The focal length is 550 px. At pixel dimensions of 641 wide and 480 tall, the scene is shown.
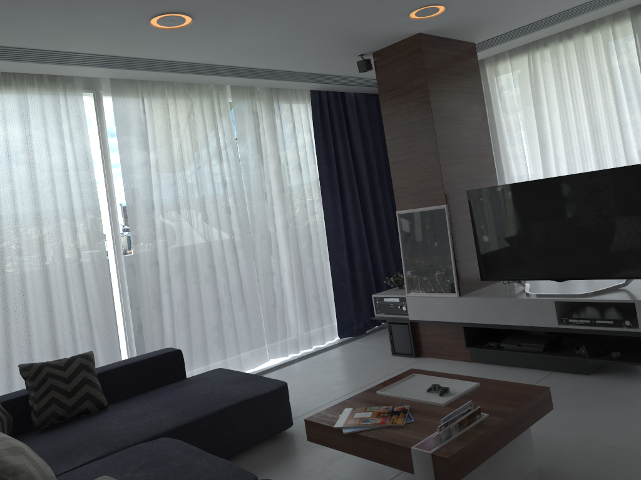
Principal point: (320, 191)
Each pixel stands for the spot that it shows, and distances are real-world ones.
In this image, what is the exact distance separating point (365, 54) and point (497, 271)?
2064 mm

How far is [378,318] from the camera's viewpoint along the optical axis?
4.76 meters

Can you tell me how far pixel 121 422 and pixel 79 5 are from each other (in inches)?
87.3

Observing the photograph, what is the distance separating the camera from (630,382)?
3.32 metres

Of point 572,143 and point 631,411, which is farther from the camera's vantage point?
point 572,143

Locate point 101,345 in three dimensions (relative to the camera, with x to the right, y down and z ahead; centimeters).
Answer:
(-162, 115, 409)

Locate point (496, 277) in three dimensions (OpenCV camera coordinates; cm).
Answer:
(131, 65, 412)

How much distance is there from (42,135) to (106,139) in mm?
489

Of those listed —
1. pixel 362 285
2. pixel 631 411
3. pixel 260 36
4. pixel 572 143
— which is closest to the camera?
pixel 631 411

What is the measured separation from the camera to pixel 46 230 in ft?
13.0

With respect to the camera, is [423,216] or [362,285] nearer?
[423,216]

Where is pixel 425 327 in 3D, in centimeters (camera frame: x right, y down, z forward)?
(85, 111, 446)

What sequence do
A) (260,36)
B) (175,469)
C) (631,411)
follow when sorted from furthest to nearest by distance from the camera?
(260,36) > (631,411) > (175,469)

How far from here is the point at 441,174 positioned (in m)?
4.23

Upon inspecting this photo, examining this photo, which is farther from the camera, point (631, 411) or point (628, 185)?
point (628, 185)

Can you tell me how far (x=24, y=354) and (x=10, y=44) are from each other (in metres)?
2.04

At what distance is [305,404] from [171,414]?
3.60 feet

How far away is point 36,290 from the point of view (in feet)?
12.7

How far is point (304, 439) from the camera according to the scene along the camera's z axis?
318cm

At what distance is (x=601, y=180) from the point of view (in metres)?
3.52

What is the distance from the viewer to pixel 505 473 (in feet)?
7.60

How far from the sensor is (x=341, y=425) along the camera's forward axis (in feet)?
7.81

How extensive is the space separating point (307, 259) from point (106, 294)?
1.95 m
